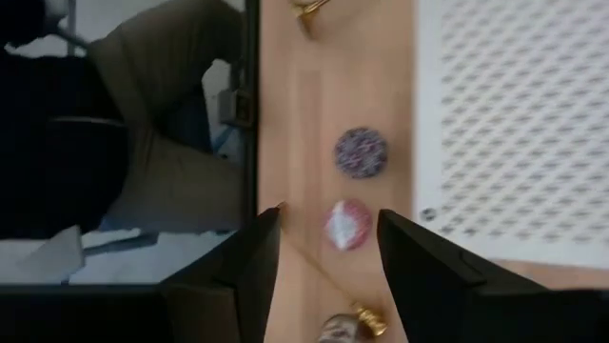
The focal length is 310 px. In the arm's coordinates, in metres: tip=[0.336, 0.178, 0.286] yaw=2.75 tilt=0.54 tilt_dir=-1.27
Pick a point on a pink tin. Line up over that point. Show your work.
Pink tin: at (346, 222)
Going straight down, the gripper lands at: (397, 196)
Gap right in the image ≈ -0.054 m
Gap up in the image ≈ -0.030 m
Image right, in the arm's axes = (cos(yaw), sin(yaw)) = (cos(2.75), sin(2.75)) = (-0.924, 0.382)
Image up, in the arm's axes = (-sin(yaw), cos(yaw)) = (-0.382, -0.924)
Move = gap right × image right + gap up × image up = -0.054 × (-0.924, 0.382) + (-0.030) × (-0.382, -0.924) = (0.061, 0.007) m
New position = tip + move = (0.336, 0.178) + (0.061, 0.007) = (0.397, 0.185) m
Distance to move = √(0.061² + 0.007²) = 0.061 m
Already lined up (within 0.02 m)? 0.061 ≥ 0.02, so no
